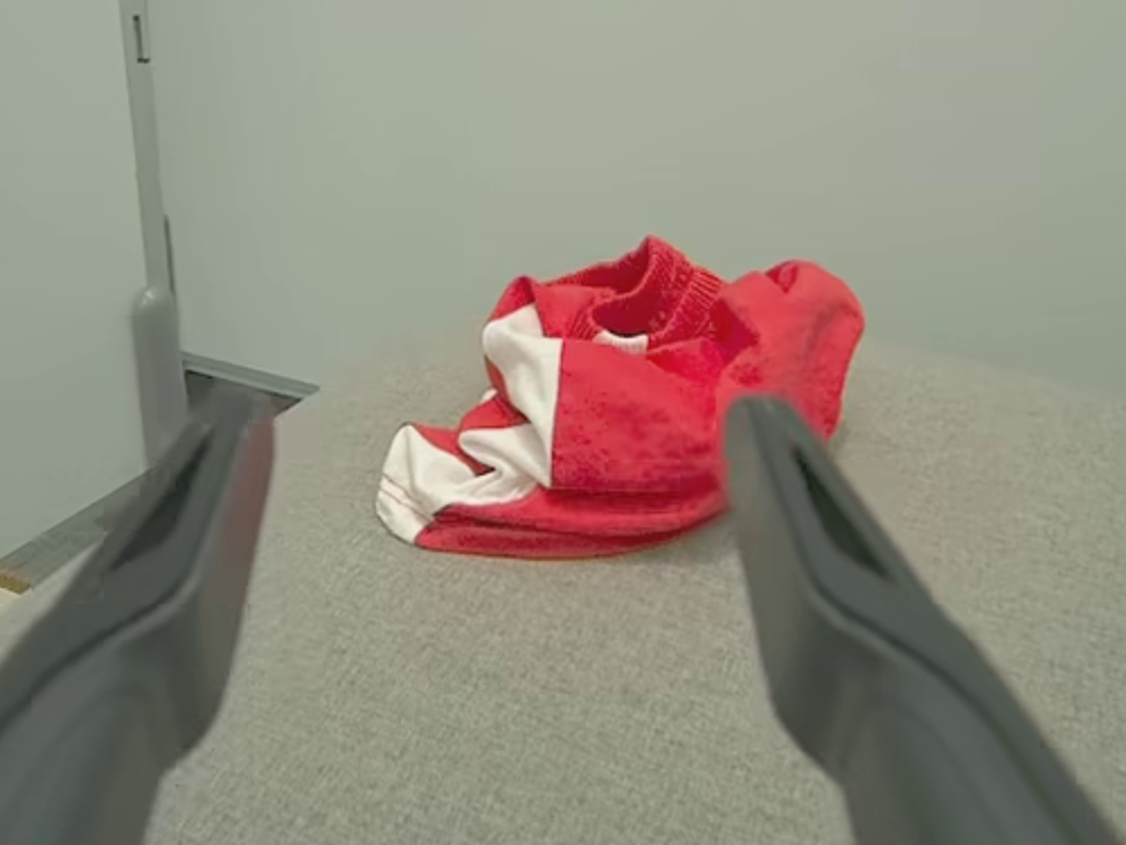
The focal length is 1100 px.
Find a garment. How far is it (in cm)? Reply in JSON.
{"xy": [579, 465], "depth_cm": 38.0}
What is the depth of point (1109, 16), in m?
0.738
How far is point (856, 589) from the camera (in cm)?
8.4
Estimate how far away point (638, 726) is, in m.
0.317
